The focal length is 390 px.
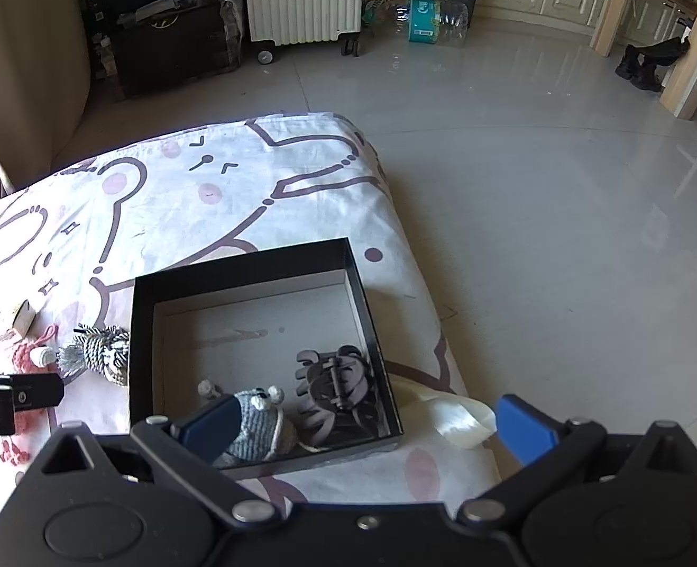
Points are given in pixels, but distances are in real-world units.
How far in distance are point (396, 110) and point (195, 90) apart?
593 millimetres

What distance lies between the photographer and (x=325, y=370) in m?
0.296

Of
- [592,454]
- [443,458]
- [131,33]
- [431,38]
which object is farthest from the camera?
[431,38]

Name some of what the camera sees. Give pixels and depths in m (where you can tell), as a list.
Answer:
- blue-grey crochet mouse (261, 423): 0.271 m
- small tan carton (20, 315)
- dark trunk (168, 39): 0.891 m
- black open box (145, 347): 0.308 m
- bundled rope (100, 354)
- pink crochet toy (28, 357)

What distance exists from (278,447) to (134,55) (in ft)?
3.802

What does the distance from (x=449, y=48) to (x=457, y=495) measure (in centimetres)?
137.6

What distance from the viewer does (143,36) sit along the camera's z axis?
2.807 ft

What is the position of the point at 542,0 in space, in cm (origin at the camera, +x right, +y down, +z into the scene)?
(92.7, -142.3, 140.3)

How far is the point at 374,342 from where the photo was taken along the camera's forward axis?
0.293m

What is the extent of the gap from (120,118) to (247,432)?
3.547 feet

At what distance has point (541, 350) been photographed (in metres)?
0.542

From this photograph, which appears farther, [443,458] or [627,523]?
[443,458]

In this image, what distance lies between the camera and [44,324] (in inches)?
14.41

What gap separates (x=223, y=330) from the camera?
36.3cm

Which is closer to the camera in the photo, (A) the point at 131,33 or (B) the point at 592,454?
(B) the point at 592,454

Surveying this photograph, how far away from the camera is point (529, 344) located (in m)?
0.548

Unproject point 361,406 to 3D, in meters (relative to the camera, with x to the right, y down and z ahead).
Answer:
(0.010, 0.093, 0.288)

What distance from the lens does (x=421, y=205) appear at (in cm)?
71.2
